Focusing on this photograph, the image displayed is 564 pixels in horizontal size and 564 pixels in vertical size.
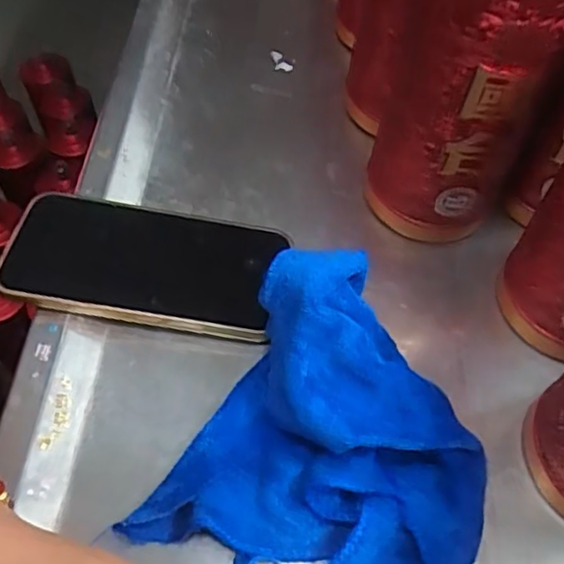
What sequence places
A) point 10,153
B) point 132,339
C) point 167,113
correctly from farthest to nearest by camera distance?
1. point 10,153
2. point 167,113
3. point 132,339

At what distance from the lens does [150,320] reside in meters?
0.342

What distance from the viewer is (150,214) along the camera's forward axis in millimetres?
387

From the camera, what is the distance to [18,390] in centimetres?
32.4

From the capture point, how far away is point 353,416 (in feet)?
0.942

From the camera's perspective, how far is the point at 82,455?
1.011 feet

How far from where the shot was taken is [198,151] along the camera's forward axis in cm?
43.9

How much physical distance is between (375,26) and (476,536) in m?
0.357

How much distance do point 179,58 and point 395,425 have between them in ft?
1.108

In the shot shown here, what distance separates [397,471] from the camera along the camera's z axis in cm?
30.0

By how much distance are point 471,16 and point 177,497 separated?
261mm

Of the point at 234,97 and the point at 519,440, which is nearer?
the point at 519,440

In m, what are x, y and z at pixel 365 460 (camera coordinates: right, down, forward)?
(0.040, 0.085, 0.299)

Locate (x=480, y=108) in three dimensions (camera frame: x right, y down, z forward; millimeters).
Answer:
(103, -90, 320)

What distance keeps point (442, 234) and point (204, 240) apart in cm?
15.3

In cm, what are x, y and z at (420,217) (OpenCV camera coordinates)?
(8.8, -4.1, 39.4)

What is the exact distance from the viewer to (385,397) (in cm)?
28.9

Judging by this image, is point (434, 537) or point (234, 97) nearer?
point (434, 537)

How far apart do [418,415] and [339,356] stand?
47mm

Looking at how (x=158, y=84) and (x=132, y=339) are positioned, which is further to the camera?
(x=158, y=84)

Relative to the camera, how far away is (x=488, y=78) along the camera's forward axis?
306mm

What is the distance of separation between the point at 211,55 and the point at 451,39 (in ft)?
0.815

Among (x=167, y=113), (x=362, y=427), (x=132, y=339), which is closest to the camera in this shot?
(x=362, y=427)
